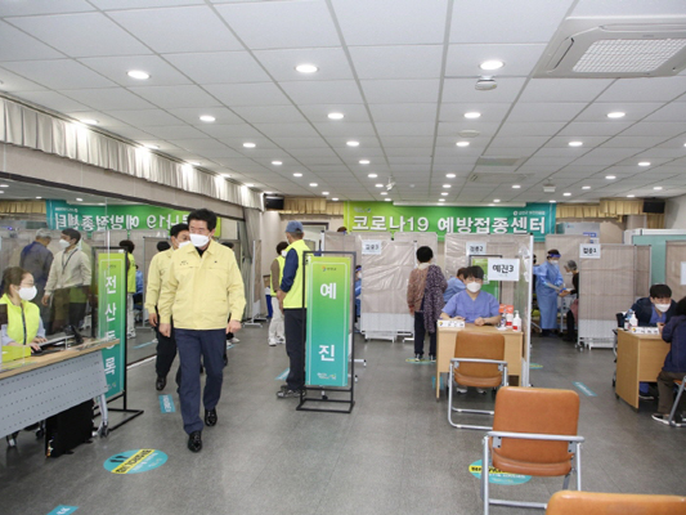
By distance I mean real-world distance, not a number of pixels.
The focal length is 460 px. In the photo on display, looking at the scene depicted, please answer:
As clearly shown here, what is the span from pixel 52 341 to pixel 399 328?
226 inches

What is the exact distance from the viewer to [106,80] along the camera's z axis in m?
4.38

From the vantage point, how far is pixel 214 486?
3.09 meters

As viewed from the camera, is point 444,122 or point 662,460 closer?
point 662,460

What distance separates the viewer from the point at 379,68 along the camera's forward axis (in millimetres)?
3923

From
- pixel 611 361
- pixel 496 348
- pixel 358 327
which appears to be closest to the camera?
pixel 496 348

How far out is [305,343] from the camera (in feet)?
15.5

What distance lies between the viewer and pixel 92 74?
4.23 m

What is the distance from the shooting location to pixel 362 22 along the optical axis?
3.12 meters

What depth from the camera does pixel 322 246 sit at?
748 cm

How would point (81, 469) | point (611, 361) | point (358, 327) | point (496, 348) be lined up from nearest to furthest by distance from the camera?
1. point (81, 469)
2. point (496, 348)
3. point (611, 361)
4. point (358, 327)

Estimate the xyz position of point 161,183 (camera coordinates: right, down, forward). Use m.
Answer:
(-3.03, -1.24, 7.79)

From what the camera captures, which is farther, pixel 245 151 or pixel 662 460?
pixel 245 151

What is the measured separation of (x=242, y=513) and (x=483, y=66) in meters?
3.73

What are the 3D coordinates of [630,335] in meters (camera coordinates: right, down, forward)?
(3.11, 0.84, 4.85)

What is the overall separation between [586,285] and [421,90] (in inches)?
217

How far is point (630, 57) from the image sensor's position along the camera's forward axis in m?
3.44

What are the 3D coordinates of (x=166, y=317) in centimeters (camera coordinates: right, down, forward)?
(-143, 49, 377)

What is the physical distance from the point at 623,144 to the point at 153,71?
19.8 feet

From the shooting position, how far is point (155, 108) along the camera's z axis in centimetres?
525

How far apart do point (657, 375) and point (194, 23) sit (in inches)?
209

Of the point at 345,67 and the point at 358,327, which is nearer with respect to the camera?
the point at 345,67

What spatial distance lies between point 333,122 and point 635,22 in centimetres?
339
